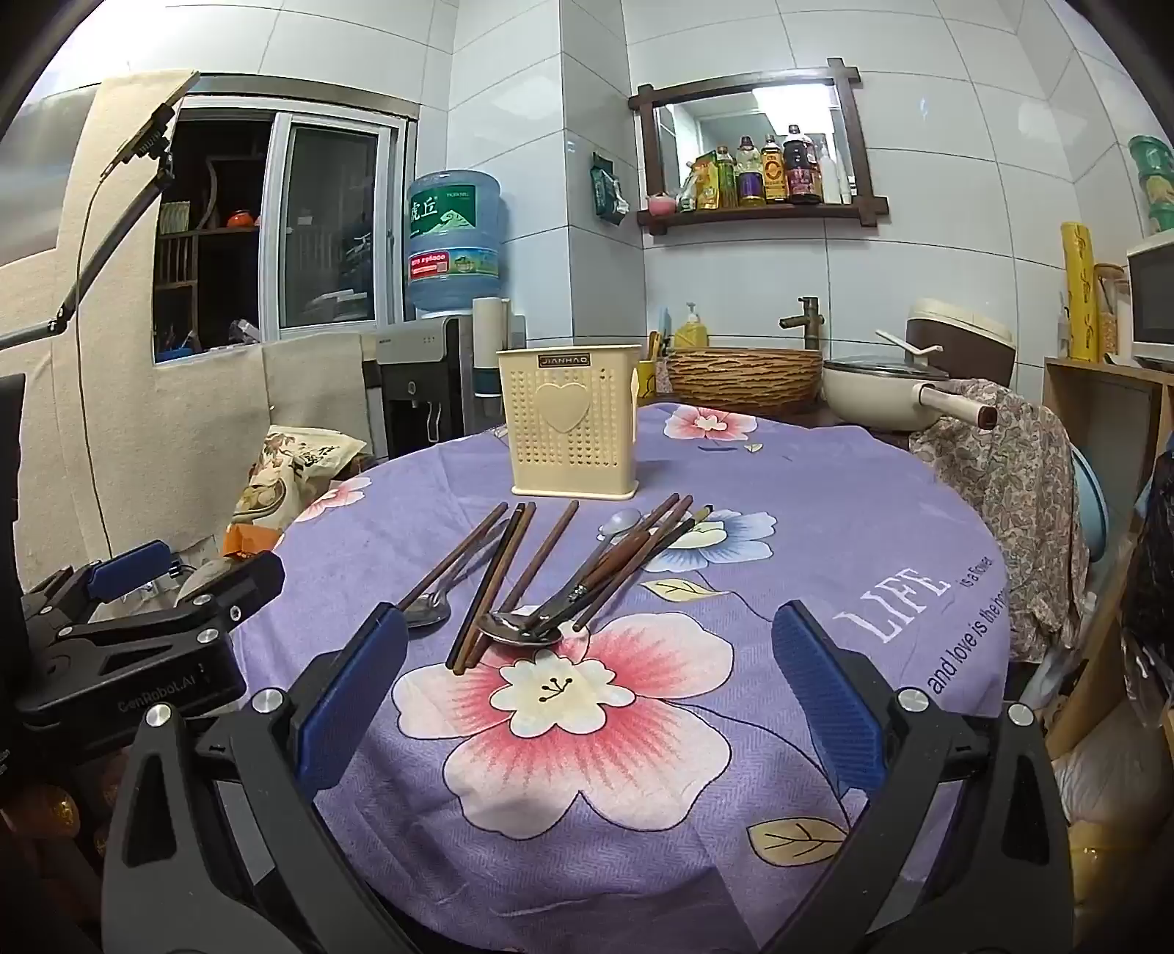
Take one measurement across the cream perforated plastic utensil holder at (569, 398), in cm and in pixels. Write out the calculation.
Actual span ≈ 13.2 cm
Edge pixels: (507, 422), (635, 422)
Span in the image = 635 − 507 = 128 px
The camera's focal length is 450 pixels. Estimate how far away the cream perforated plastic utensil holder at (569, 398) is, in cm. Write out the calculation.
Distance from the camera = focal length × actual span ÷ span in the image = 450 × 13.2 ÷ 128 = 46.4 cm
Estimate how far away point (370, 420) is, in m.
1.18
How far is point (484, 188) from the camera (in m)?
0.99
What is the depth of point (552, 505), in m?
0.45
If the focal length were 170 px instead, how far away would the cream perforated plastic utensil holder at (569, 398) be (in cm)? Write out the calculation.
Distance from the camera = focal length × actual span ÷ span in the image = 170 × 13.2 ÷ 128 = 17.5 cm
